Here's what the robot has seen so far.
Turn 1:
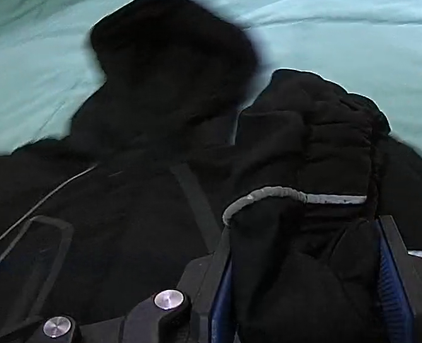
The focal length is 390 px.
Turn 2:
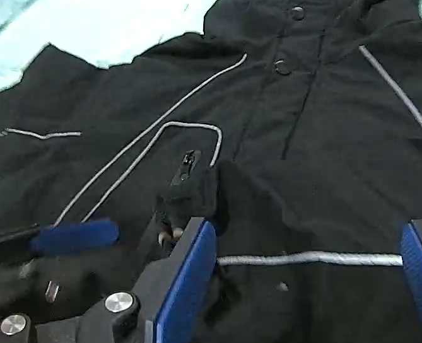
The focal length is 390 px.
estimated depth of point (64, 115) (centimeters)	44.0
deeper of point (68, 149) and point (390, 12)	point (68, 149)
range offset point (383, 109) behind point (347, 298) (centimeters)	6.3
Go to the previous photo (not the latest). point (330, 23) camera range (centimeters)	56.6
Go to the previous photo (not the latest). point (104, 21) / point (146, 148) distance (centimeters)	23.4
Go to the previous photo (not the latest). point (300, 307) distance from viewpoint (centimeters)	9.1
